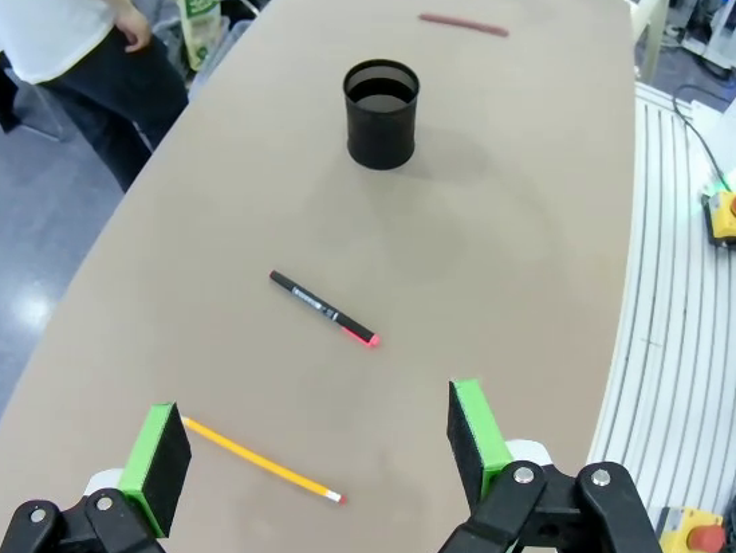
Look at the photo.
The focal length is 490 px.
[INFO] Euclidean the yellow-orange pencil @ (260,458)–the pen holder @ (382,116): 36.0 centimeters
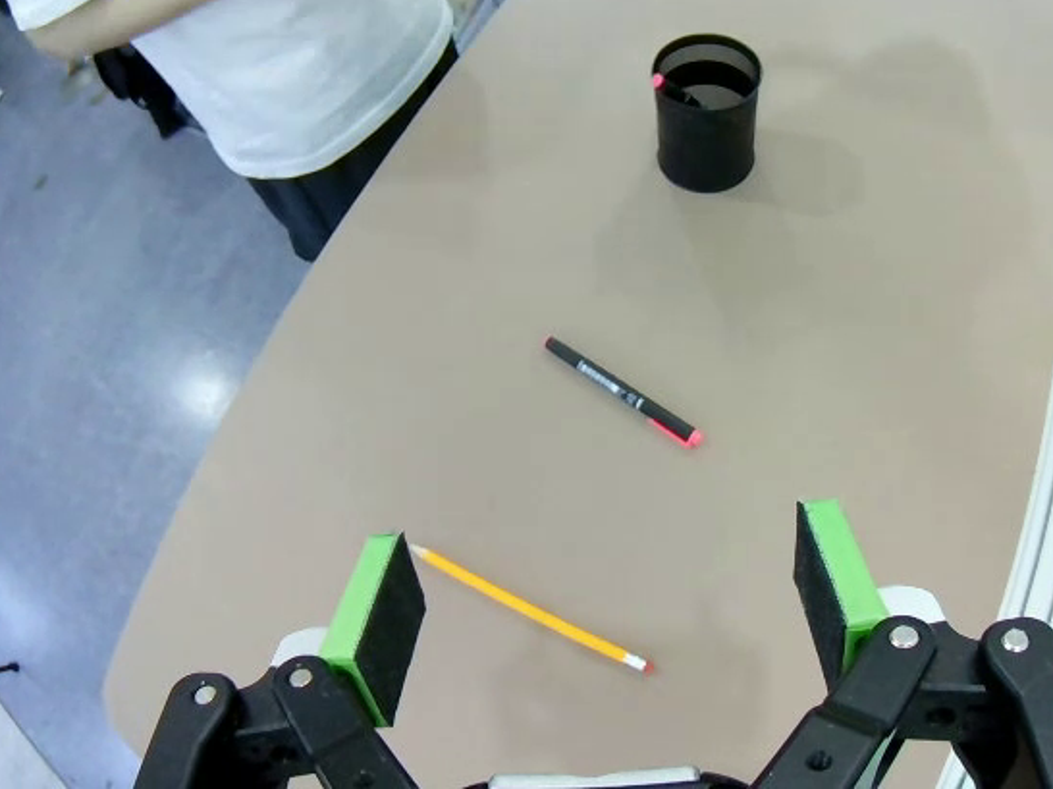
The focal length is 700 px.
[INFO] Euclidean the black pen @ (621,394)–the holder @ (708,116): 20.9 centimeters
